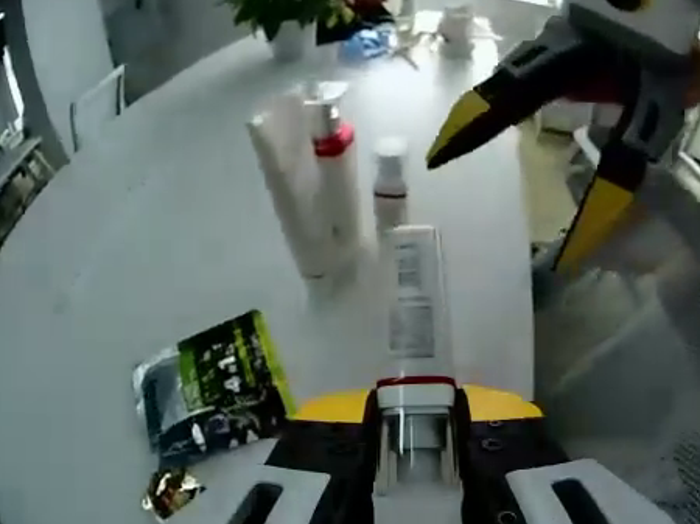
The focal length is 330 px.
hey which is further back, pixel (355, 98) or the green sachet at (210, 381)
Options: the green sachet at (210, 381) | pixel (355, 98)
pixel (355, 98)
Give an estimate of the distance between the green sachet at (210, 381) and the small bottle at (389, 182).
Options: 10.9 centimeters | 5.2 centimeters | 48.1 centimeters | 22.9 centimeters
22.9 centimeters
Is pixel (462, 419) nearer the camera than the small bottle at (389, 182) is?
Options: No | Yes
Yes
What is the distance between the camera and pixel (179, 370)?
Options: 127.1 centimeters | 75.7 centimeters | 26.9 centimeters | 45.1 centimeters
26.9 centimeters
